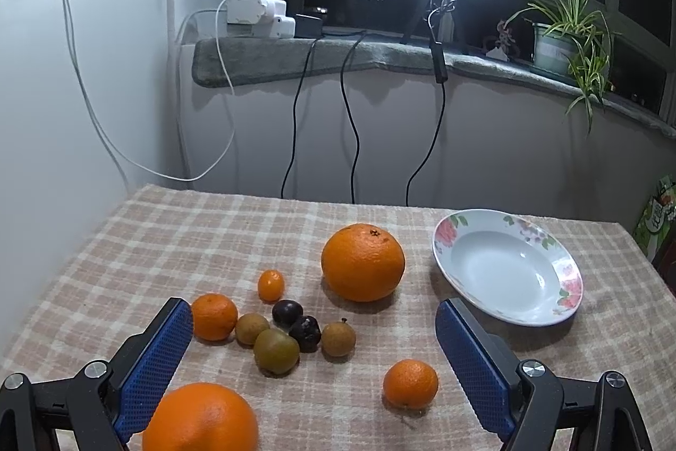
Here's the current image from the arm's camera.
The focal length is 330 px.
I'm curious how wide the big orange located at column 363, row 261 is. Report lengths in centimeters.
7.0
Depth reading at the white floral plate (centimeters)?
32.1
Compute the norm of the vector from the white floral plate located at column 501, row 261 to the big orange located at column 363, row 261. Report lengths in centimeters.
18.4
